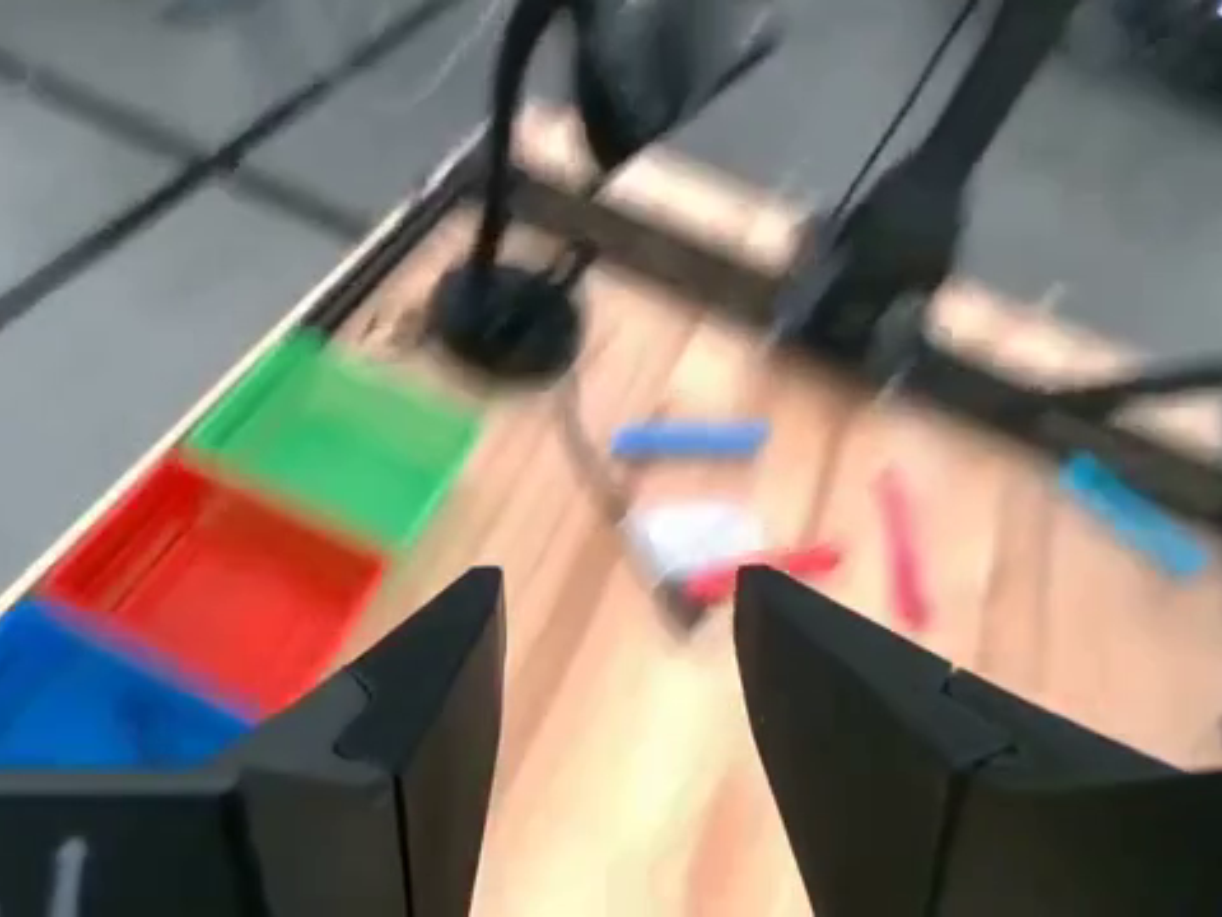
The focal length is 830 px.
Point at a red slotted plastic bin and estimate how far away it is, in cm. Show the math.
Location: (207, 571)
Edge pixels: (107, 517), (337, 643)
Span in pixels = sqrt((337 - 107)^2 + (643 - 517)^2) = 262 px
Real span: about 14.8 cm
Distance = focal length * real span / span in pixels = 830 * 14.8 / 262 = 46.9 cm
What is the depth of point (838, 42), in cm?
302.5
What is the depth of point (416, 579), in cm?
53.3
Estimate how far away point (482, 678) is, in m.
0.085
